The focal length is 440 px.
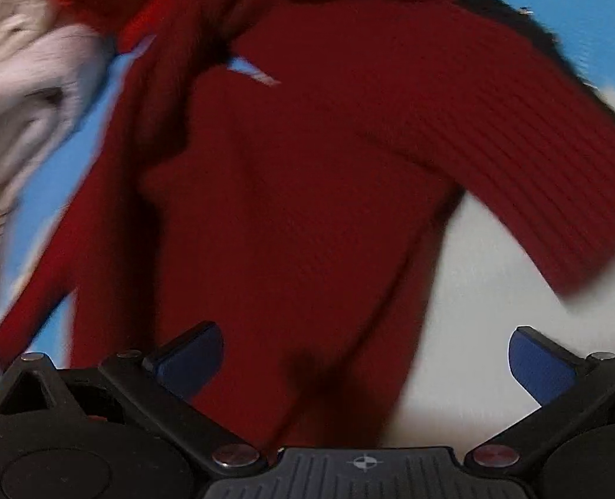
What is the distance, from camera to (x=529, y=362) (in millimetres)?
107

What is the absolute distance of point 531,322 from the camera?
0.500ft

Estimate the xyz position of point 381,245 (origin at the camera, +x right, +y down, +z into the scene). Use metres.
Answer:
(0.034, -0.002, 0.200)

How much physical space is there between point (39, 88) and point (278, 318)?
2.328ft

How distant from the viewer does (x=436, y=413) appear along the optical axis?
16.5 cm

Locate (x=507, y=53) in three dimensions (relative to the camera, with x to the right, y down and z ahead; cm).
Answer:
(9.2, -9.2, 17.8)

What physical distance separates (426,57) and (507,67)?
0.158 ft

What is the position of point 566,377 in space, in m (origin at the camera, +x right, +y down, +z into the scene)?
(0.059, 0.031, 0.087)

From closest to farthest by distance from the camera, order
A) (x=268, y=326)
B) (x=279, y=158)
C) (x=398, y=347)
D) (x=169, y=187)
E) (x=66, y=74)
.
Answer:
(x=398, y=347) < (x=268, y=326) < (x=279, y=158) < (x=169, y=187) < (x=66, y=74)

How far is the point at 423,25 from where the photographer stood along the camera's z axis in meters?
0.217

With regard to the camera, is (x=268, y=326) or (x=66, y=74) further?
(x=66, y=74)

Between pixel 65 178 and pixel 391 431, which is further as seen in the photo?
pixel 65 178

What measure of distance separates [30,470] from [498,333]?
160mm

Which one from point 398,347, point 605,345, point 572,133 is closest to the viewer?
point 605,345

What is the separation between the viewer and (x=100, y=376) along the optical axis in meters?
0.086

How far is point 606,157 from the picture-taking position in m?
0.140

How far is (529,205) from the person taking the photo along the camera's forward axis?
0.517 feet

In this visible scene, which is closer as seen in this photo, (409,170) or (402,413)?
(402,413)

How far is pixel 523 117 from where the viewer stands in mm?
168

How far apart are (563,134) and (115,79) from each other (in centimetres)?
74.1

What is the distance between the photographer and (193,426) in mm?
70

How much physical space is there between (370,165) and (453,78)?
0.061 meters

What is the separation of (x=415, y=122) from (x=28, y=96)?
2.627ft
